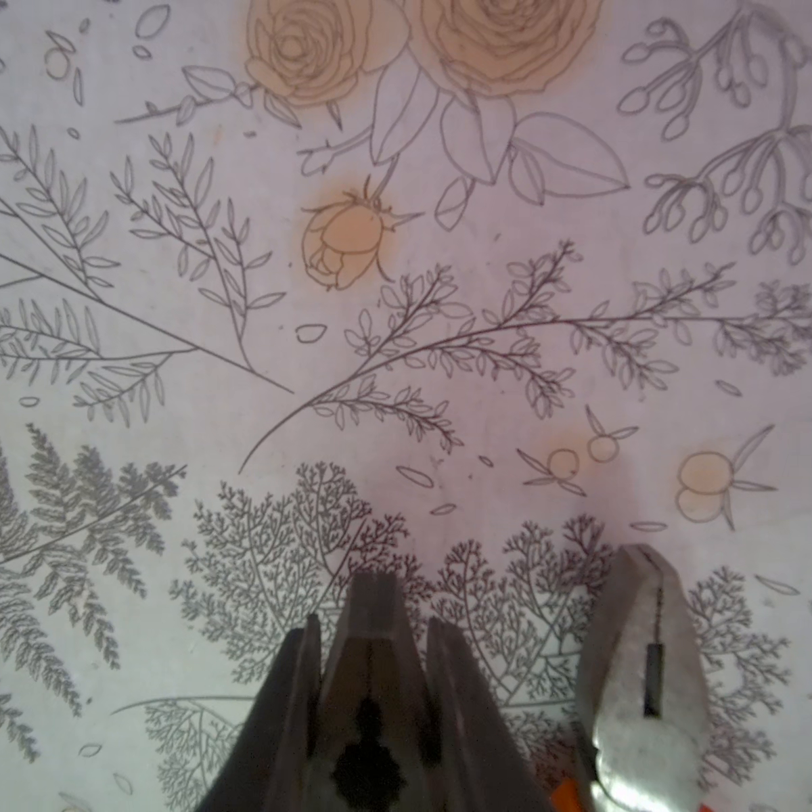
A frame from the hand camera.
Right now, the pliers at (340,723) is 1.9 centimeters from the gripper tips.
